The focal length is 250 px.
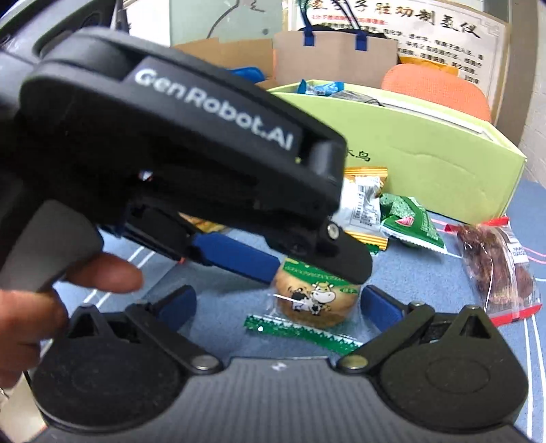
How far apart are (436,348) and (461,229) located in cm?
18.6

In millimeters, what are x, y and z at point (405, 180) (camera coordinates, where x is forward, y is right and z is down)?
(222, 121, -46)

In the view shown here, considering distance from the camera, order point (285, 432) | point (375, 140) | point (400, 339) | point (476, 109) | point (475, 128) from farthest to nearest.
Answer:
point (476, 109), point (475, 128), point (375, 140), point (400, 339), point (285, 432)

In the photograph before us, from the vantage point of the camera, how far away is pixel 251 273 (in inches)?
6.04

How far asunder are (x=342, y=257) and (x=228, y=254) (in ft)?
0.244

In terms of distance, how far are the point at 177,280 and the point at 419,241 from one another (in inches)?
7.29

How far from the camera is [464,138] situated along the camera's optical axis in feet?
0.552

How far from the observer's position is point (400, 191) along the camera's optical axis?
0.758 feet

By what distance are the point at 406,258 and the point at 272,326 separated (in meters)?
0.125

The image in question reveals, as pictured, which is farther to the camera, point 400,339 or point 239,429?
point 400,339

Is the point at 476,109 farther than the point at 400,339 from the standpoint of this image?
Yes

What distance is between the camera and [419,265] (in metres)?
0.185

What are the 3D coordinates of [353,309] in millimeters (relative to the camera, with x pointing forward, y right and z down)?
(137, 42, 47)

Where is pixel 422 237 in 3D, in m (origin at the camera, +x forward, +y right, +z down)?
(0.173, 0.109, 0.008)

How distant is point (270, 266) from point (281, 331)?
0.042m

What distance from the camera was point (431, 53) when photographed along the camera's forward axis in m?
0.687

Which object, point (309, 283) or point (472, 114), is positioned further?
point (472, 114)

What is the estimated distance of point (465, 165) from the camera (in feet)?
0.594

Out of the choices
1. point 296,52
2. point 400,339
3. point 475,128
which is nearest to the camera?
point 400,339

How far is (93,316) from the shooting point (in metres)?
0.066

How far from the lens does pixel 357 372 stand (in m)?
0.054

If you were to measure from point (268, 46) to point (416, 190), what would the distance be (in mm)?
819

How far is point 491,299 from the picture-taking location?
136 millimetres
